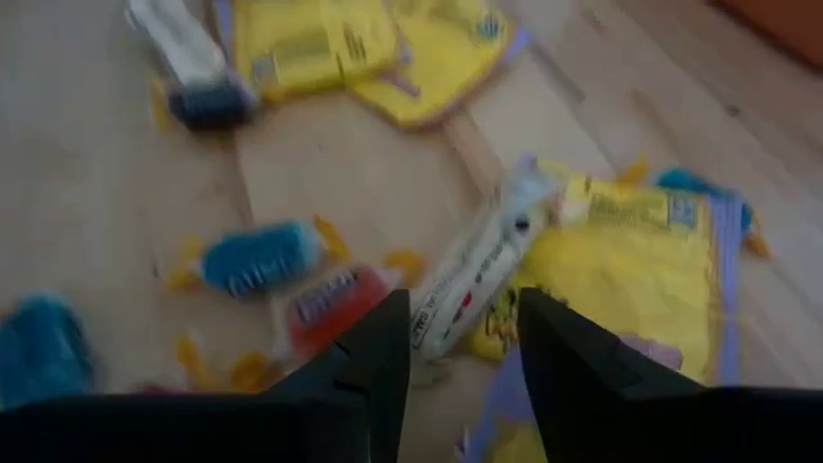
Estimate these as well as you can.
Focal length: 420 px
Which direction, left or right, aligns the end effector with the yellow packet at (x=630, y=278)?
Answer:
Right.
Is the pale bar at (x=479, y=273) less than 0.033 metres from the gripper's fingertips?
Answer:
Yes.
